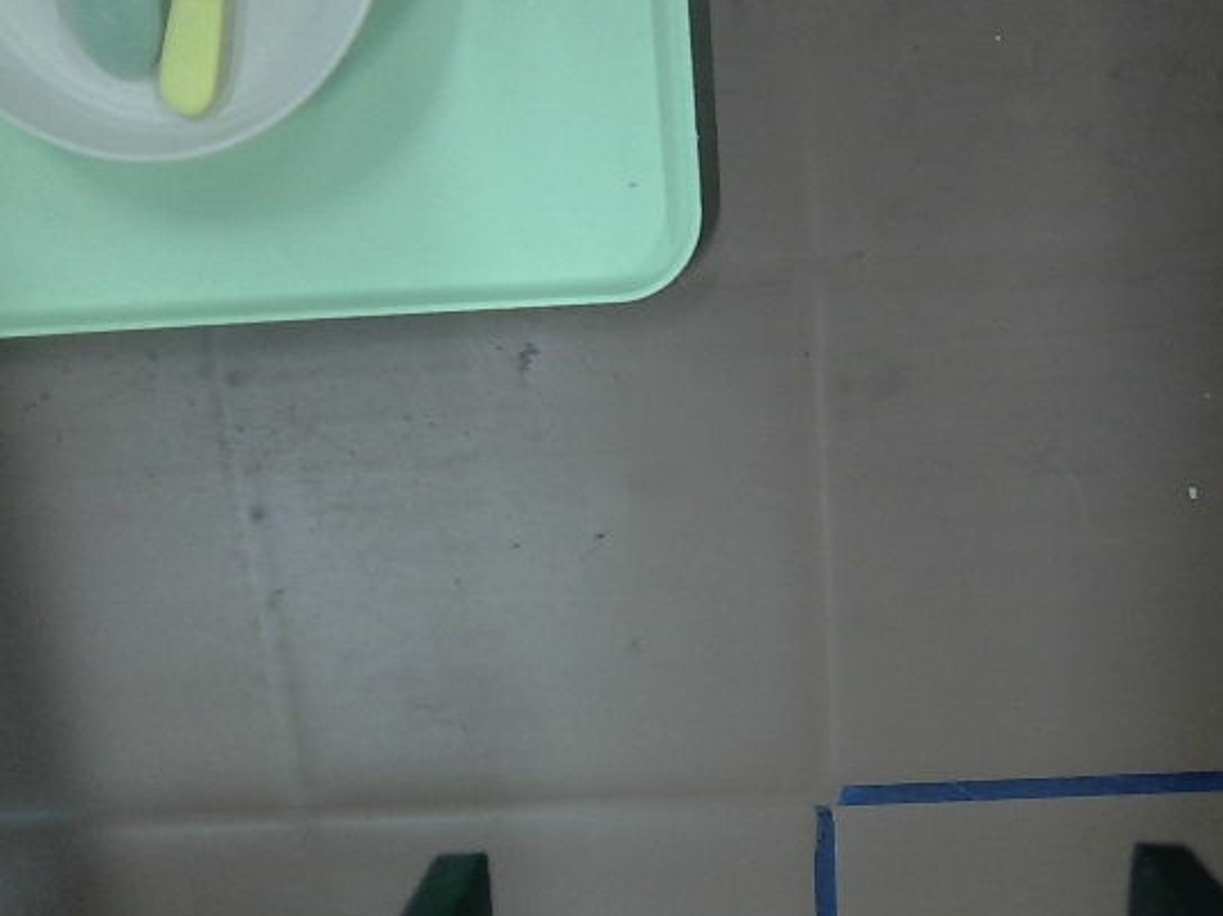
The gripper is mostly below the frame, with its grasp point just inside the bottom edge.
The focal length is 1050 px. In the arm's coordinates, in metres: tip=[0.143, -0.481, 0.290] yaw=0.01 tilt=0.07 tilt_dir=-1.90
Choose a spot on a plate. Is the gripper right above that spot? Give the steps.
Plate: at (298, 5)
Spot straight below the gripper: (776, 517)
Error right in the picture ≈ -0.178 m
Error up in the picture ≈ 0.204 m
Picture right, in the arm's axes = (cos(yaw), sin(yaw)) = (cos(0.01), sin(0.01)) = (1.000, 0.010)
Picture up, in the arm's axes = (-sin(yaw), cos(yaw)) = (-0.010, 1.000)
Move = error right × picture right + error up × picture up = -0.178 × (1.000, 0.010) + 0.204 × (-0.010, 1.000) = (-0.180, 0.202) m
New position = tip + move = (0.143, -0.481) + (-0.180, 0.202) = (-0.037, -0.279) m
Distance to move = √((-0.180)² + 0.202²) = 0.271 m
Lined up (within 0.02 m)? 0.271 ≥ 0.02, so no
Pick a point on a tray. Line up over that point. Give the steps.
Tray: at (493, 156)
Spot straight below the gripper: (776, 517)
Error right in the picture ≈ -0.109 m
Error up in the picture ≈ 0.148 m
Picture right, in the arm's axes = (cos(yaw), sin(yaw)) = (cos(0.01), sin(0.01)) = (1.000, 0.010)
Picture up, in the arm's axes = (-sin(yaw), cos(yaw)) = (-0.010, 1.000)
Move = error right × picture right + error up × picture up = -0.109 × (1.000, 0.010) + 0.148 × (-0.010, 1.000) = (-0.110, 0.147) m
New position = tip + move = (0.143, -0.481) + (-0.110, 0.147) = (0.033, -0.334) m
Distance to move = √((-0.110)² + 0.147²) = 0.184 m
Lined up before the move (within 0.02 m)? 0.184 ≥ 0.02, so no
